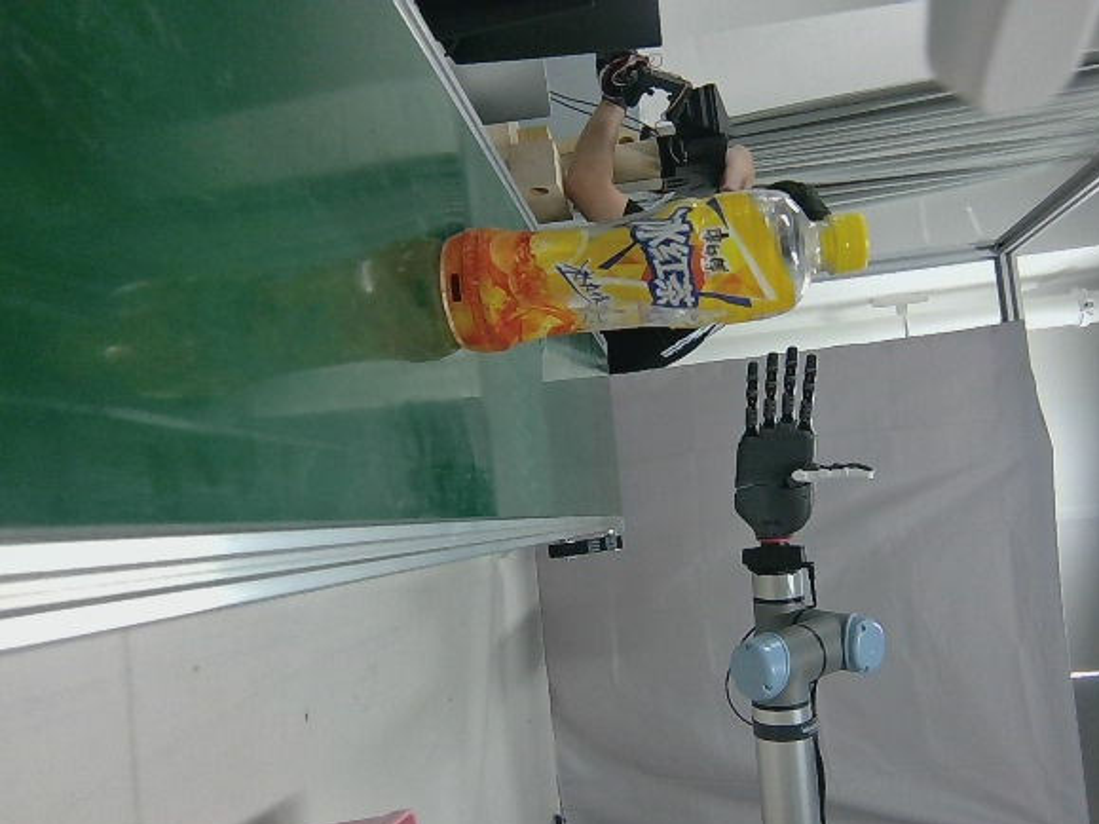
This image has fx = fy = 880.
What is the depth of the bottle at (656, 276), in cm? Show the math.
True span: about 5.8 cm
Edge pixels: (647, 213), (663, 326)
Apparent span = sqrt((663 - 647)^2 + (326 - 213)^2) = 114 px
Distance from the camera = focal length * true span / apparent span = 880 * 5.8 / 114 = 44.8 cm
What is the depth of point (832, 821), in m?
1.529
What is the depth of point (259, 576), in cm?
22.5
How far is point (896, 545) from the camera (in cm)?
155.8
